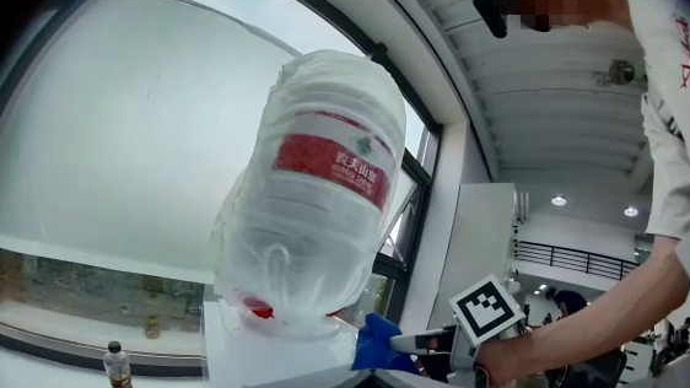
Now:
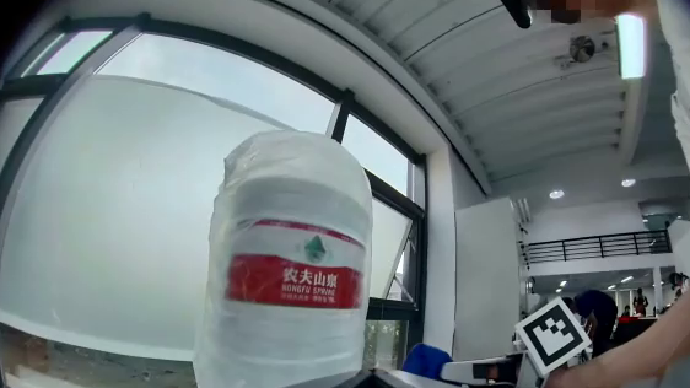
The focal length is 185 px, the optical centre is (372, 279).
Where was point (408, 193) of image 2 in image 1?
[418, 157]
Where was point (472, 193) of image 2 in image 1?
[479, 174]
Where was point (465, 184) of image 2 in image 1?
[475, 164]
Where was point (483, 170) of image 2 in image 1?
[495, 155]
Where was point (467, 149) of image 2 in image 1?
[484, 130]
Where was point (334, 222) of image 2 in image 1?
[381, 132]
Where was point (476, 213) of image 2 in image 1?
[480, 191]
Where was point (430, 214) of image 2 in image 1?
[435, 182]
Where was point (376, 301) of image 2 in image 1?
hidden
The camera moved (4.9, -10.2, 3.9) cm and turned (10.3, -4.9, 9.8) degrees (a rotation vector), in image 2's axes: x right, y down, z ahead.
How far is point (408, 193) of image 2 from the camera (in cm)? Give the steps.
In image 1: (418, 157)
Lens distortion: too large to triangulate
Depth ≈ 162.4 cm
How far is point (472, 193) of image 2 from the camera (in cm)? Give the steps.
In image 1: (479, 174)
Lens distortion: too large to triangulate
Depth ≈ 174.6 cm
